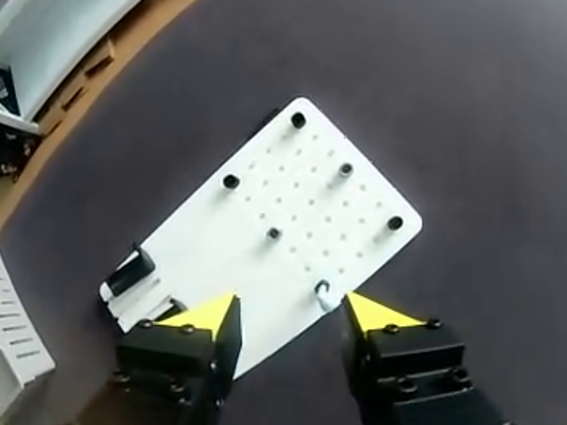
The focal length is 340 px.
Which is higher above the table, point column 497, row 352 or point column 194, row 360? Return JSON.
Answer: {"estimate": "point column 194, row 360"}
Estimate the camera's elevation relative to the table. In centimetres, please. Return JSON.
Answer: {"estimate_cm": 29.0}
